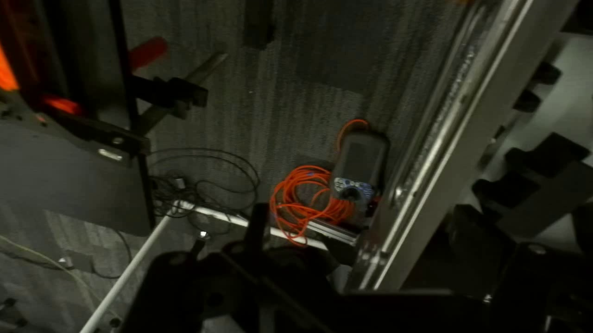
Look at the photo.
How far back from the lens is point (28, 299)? about 271.7 centimetres
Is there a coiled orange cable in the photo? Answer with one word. Yes
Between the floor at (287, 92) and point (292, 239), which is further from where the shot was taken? point (292, 239)
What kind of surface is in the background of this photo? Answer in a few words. A grey carpeted floor
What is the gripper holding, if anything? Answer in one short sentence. The gripper doesn't appear to be holding anything.
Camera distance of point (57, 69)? about 28.3 centimetres
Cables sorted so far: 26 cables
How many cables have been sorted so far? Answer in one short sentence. So far, 26 cables have been sorted.
